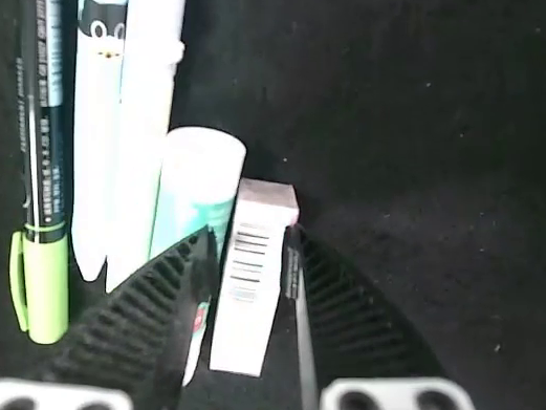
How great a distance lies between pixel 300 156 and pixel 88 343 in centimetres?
7.0

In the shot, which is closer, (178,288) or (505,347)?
(178,288)

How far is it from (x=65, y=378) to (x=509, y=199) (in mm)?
119

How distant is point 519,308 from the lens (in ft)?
0.514

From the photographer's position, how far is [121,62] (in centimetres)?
11.3

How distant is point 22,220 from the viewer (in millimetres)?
141

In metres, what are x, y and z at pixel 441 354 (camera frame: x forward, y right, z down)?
(0.168, 0.057, 0.051)

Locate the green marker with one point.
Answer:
[40,145]

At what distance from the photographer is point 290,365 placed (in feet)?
0.568

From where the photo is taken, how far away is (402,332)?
9.5 cm

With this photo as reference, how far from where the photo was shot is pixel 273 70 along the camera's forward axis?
11.9 cm

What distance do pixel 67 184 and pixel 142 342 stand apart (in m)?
0.063

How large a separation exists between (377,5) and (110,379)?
97mm

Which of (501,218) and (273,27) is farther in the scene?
(501,218)

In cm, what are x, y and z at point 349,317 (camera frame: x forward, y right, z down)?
(10.0, 1.6, 2.3)

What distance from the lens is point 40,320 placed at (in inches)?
5.83

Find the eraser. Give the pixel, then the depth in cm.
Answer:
(249,273), 13.4 cm

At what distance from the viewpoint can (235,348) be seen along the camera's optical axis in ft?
0.487

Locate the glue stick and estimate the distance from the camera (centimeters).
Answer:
(195,172), 12.1 centimeters

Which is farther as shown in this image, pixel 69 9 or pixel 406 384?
pixel 69 9
